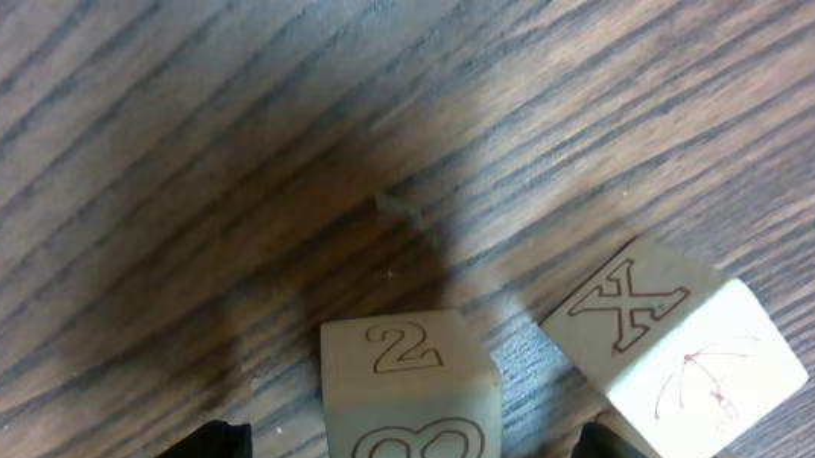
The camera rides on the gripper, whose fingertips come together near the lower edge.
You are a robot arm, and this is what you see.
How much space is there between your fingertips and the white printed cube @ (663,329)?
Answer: 0.055 m
